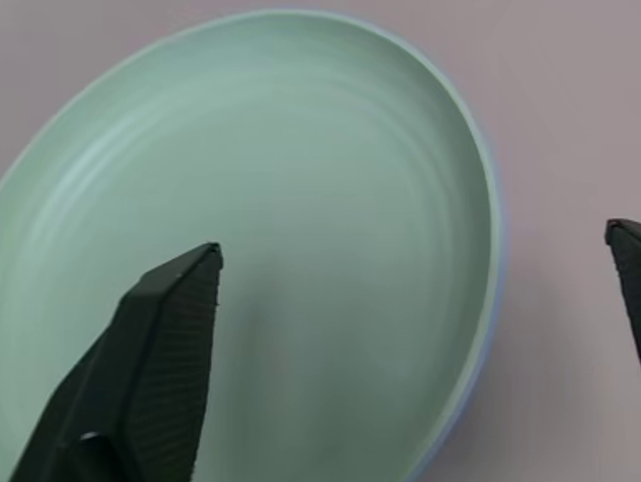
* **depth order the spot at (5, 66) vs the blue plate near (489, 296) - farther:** The spot at (5, 66)
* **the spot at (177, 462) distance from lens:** 9.6 cm
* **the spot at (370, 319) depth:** 20.8 cm
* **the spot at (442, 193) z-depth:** 20.5 cm
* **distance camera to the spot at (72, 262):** 26.4 cm
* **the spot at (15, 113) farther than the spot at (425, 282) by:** 12.0 cm
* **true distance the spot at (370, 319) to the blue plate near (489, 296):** 4.8 cm
